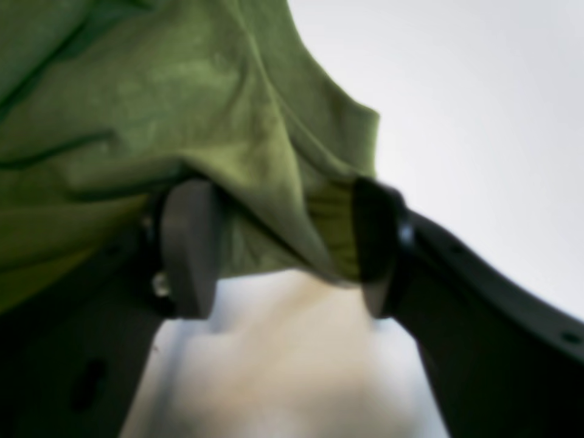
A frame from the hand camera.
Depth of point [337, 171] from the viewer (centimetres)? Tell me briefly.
Point [337, 171] appears at a camera distance of 11.7 cm.

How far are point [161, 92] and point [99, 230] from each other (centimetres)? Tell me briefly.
A straight line from point [161, 92] to point [99, 230] would be 5.2 cm long.

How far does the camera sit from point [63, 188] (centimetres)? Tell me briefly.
Point [63, 188] appears at a camera distance of 11.1 cm.

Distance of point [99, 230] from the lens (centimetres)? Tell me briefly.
The camera is separated from point [99, 230] by 11.0 cm.

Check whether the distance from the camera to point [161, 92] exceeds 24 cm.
No

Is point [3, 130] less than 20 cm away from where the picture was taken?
Yes

